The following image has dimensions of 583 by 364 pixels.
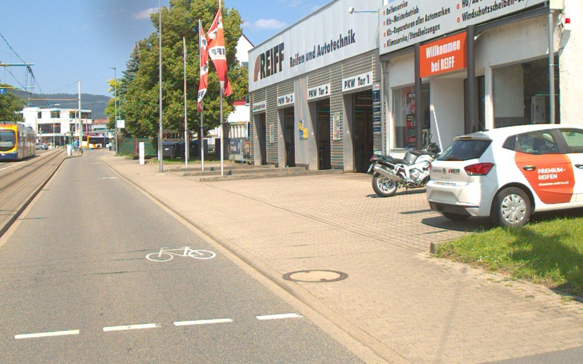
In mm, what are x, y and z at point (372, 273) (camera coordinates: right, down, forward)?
(922, 988, 8199)

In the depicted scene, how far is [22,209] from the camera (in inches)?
683

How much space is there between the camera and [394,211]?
13.8 meters

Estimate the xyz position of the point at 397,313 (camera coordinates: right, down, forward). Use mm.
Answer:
(940, 1111, 6413)

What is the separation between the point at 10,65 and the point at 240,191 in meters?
32.1

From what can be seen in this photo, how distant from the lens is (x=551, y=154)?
1077cm

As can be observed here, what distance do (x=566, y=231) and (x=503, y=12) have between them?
9.85 meters

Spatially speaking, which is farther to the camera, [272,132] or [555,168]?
[272,132]

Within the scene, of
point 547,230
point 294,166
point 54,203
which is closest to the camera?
point 547,230

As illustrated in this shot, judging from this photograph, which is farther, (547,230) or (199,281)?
(547,230)

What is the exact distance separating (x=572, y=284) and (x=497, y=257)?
1295 mm

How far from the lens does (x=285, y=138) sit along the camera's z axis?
3758 centimetres

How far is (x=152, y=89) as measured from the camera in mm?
49514

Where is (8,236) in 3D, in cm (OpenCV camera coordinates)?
(-510, 94, 1266)

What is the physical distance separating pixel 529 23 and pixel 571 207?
25.5 feet

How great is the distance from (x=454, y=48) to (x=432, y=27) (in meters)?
1.60

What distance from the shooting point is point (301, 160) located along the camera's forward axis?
34003 millimetres

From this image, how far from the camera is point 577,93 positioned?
15336 mm

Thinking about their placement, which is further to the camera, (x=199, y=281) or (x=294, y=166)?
(x=294, y=166)

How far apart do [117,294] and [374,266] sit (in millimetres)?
3078

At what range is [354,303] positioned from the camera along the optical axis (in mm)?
6846

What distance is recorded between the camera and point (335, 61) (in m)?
29.0

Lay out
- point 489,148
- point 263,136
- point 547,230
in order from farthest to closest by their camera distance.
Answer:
point 263,136
point 489,148
point 547,230
